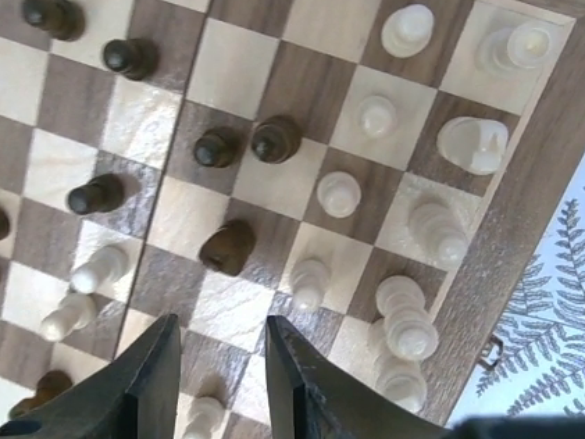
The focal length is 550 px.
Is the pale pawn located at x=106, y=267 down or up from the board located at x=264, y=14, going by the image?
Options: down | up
down

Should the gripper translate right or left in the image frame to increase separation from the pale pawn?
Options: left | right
right

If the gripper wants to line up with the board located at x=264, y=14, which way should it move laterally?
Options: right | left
right

